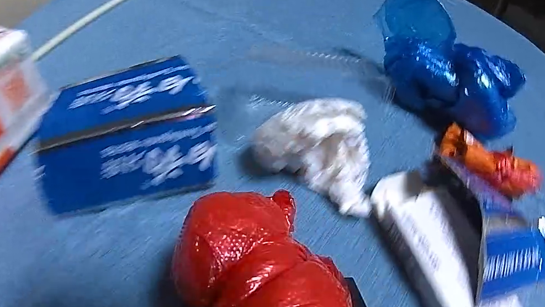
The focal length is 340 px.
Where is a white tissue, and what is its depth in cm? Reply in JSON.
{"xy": [315, 147], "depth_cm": 15.8}
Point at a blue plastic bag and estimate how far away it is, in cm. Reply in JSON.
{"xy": [448, 75], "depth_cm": 19.4}
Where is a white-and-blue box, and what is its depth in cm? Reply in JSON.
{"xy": [453, 263], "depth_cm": 14.2}
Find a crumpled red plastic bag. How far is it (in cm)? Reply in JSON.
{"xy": [265, 302], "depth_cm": 8.8}
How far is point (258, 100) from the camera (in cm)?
22.0
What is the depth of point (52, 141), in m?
0.133
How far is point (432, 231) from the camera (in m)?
0.151
